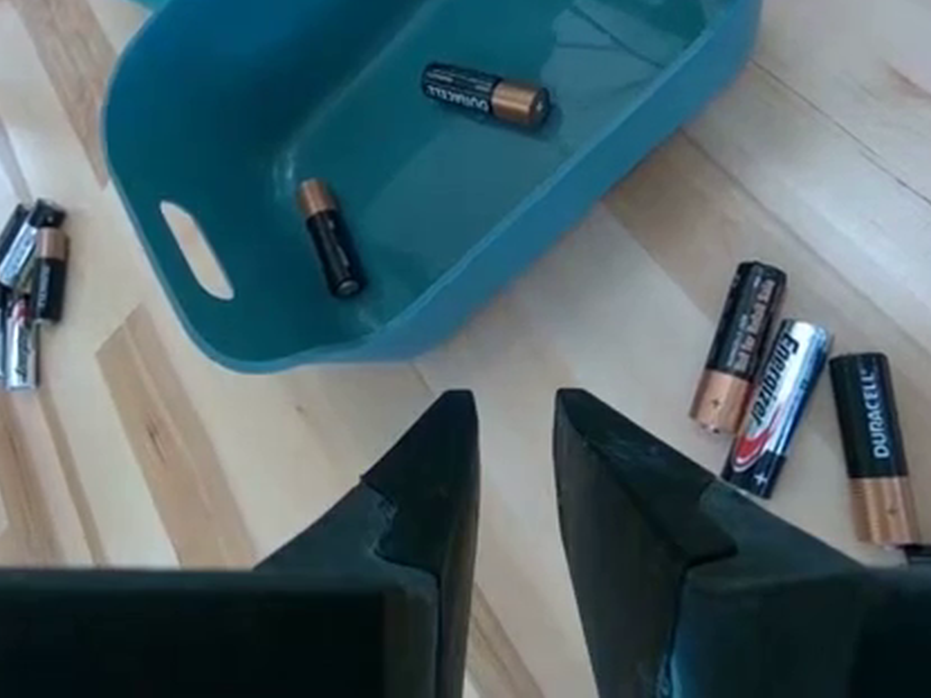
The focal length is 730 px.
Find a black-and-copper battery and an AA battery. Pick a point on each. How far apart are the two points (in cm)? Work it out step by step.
Black-and-copper battery: pixel (882, 497), depth: about 18.3 cm
AA battery: pixel (463, 88), depth: about 26.9 cm
Gap in the image plane: about 16.4 cm
Depth gap = 26.9 - 18.3 = 8.6 cm
Distance = sqrt(gap in the image plane^2 + depth gap^2) = sqrt(16.4^2 + 8.6^2) = 18.5 cm
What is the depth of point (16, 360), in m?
0.365
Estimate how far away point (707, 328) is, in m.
0.222
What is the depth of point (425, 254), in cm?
27.3
